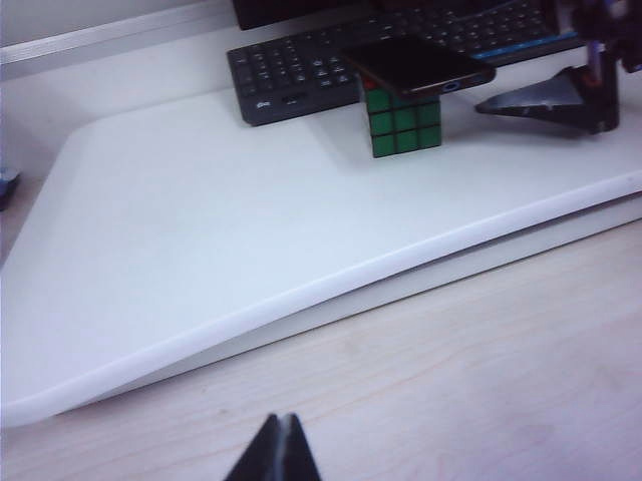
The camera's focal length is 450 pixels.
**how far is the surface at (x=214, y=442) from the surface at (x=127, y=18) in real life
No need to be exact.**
53 centimetres

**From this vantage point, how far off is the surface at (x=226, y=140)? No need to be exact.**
47 centimetres

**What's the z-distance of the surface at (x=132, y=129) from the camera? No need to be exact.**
55 centimetres

